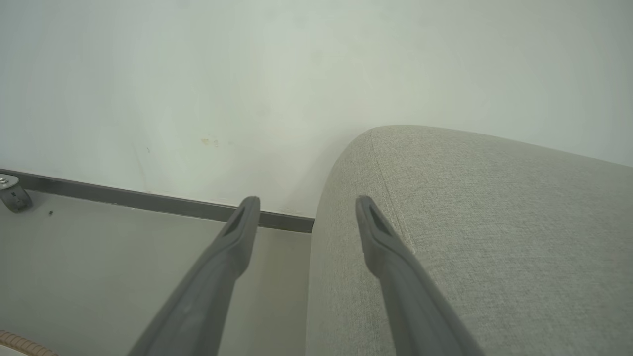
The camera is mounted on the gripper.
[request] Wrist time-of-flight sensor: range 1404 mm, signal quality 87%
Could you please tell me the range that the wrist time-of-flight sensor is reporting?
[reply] 1404 mm
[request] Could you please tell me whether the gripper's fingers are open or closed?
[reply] Open, with a gap between them
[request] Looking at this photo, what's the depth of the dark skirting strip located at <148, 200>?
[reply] 546 millimeters
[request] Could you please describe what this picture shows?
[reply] Two dark gripper fingers are in front of a grey fabric-covered piece that looks like upholstered furniture, with a pale wall, a dark skirting strip and a grey floor behind.
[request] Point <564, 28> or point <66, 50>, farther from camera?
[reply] point <66, 50>
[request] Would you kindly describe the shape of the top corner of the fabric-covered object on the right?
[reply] It is smoothly rounded rather than sharp.
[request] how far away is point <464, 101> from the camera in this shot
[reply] 388 millimeters
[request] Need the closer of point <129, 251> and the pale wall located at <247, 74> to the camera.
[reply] the pale wall located at <247, 74>
